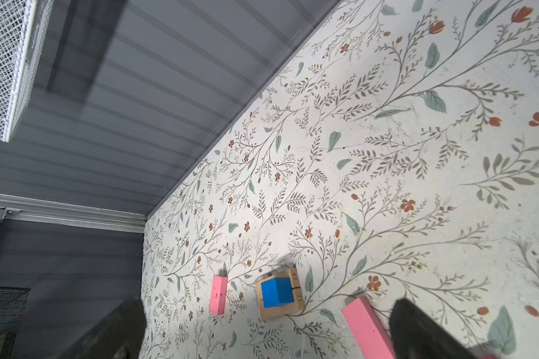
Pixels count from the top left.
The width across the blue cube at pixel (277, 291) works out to 40 mm.
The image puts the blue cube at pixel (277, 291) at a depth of 328 mm.
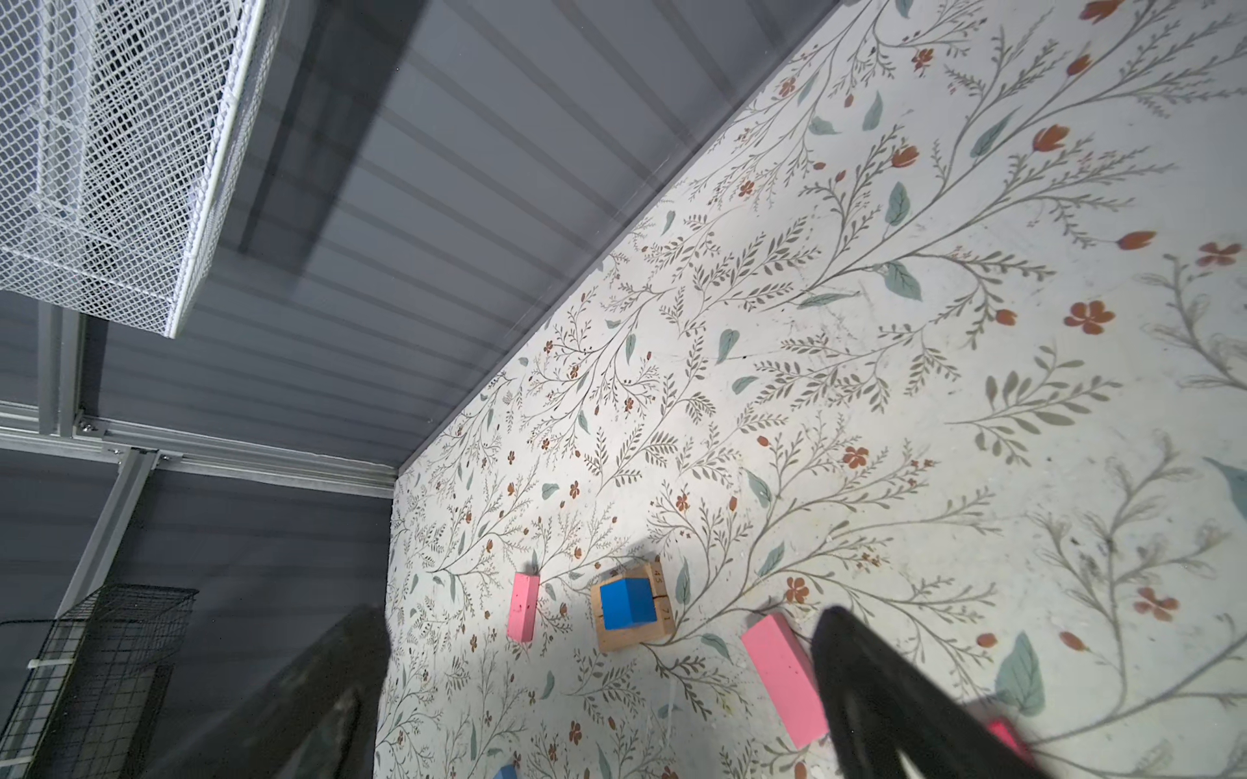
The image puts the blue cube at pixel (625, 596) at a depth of 333 mm.
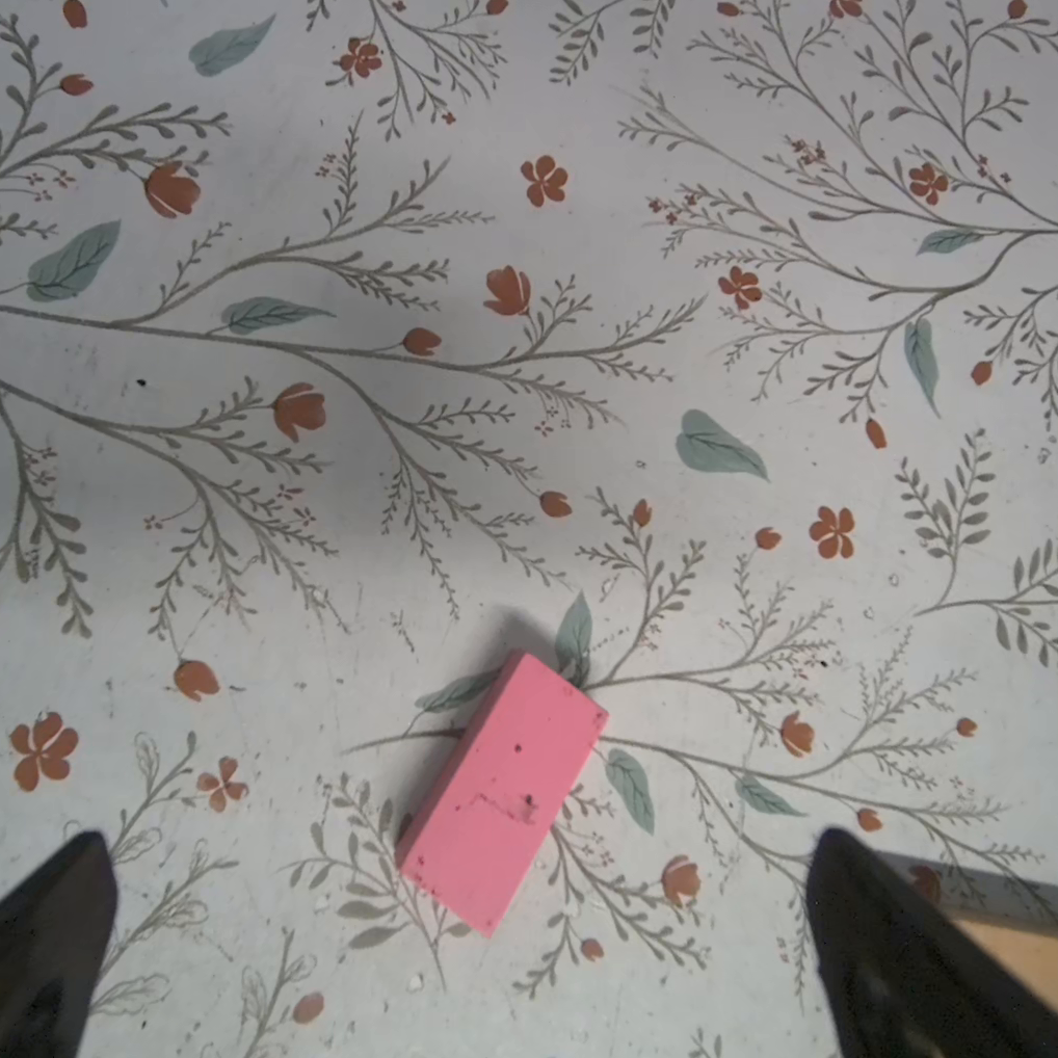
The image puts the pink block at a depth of 177 mm.
